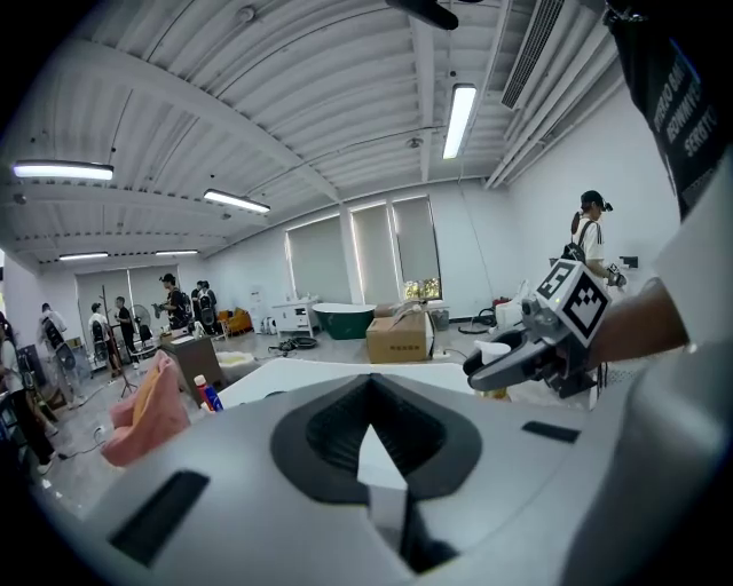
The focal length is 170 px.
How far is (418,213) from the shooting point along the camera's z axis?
10.712ft

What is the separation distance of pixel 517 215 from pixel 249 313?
7109mm

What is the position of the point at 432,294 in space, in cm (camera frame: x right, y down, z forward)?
(135.6, 6.2, 345.4)

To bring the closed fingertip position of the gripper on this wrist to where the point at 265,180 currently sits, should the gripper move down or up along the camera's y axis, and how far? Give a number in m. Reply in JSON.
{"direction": "up", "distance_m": 1.874}

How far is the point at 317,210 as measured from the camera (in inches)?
148.17

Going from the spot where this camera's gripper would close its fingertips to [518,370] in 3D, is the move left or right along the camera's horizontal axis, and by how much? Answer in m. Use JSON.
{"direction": "right", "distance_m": 0.160}

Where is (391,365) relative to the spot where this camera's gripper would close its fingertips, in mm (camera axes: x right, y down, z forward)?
(153, 445, 991)

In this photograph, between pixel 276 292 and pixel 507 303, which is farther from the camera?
pixel 276 292

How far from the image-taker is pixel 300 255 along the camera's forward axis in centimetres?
409.5

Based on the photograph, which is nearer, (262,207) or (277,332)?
(262,207)

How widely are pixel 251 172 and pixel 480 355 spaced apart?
316.4 centimetres

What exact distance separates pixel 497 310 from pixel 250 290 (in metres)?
5.877

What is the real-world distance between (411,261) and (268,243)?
3728 mm

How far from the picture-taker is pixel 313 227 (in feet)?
12.790

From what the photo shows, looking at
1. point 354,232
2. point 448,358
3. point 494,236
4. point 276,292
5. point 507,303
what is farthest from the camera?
point 276,292

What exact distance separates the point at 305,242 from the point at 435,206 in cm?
305.5

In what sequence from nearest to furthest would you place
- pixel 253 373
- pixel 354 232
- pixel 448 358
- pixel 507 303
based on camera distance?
pixel 253 373, pixel 448 358, pixel 507 303, pixel 354 232

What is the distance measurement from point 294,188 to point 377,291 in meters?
2.651

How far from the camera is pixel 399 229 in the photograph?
3435mm

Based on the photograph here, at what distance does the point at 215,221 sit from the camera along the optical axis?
301.4 cm

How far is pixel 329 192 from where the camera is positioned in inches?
115.18

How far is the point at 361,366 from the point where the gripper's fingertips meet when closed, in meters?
1.151

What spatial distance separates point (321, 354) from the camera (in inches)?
106.04

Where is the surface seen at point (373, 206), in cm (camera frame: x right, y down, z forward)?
(14.7, -184.0, 349.1)

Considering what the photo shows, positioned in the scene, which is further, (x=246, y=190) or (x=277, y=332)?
(x=277, y=332)

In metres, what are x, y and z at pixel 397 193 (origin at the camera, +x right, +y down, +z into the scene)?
(0.638, -2.028, 3.260)

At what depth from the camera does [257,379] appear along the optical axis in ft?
3.621
